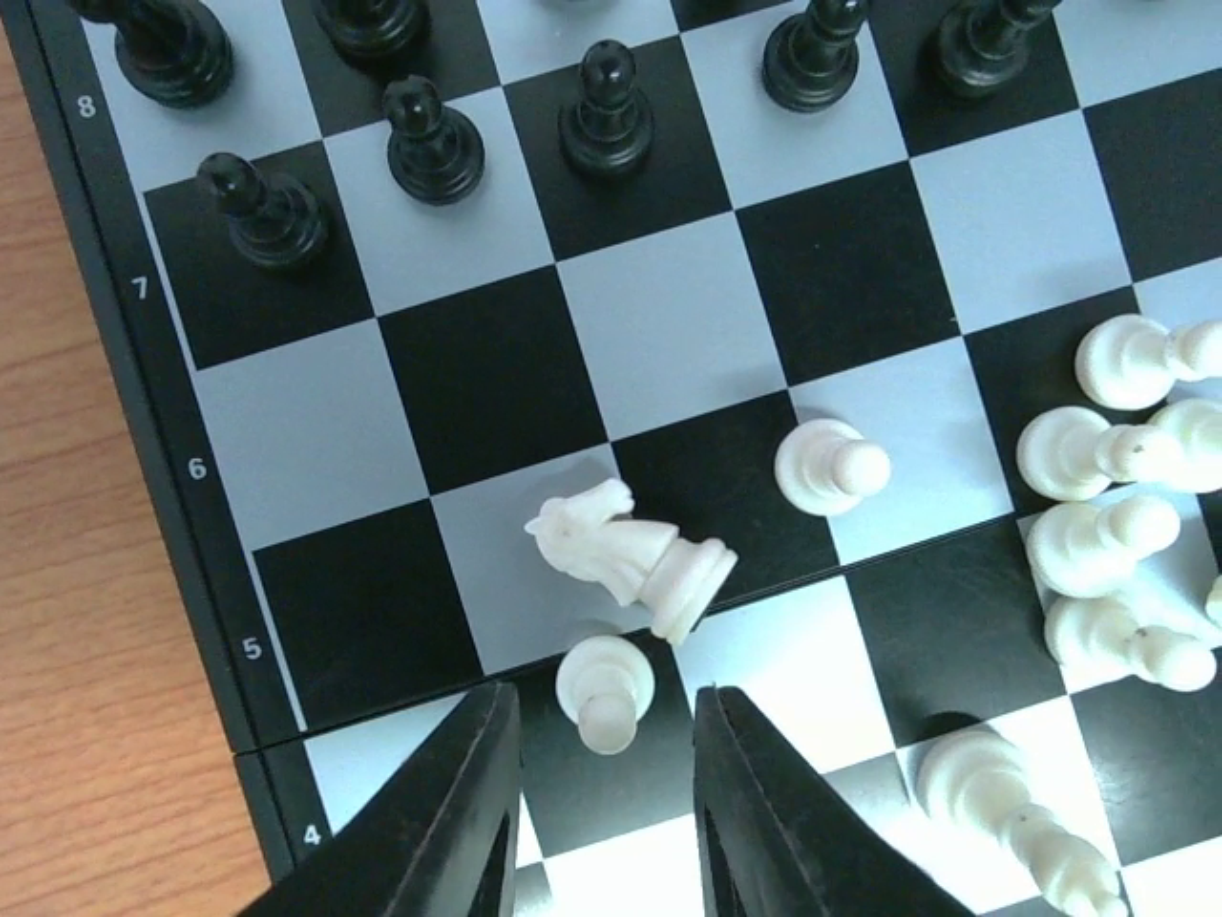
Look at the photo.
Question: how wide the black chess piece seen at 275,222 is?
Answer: 0.5in

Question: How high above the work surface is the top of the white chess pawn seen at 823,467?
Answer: 1.1in

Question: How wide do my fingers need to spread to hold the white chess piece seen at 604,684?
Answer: 0.6in

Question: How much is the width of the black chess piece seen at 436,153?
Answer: 0.6in

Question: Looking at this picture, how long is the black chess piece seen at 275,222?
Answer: 0.9in

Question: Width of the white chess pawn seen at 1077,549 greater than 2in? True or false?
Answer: false

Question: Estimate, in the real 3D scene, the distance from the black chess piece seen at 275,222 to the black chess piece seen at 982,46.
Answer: 4.5in

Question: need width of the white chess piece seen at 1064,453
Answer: 0.5in

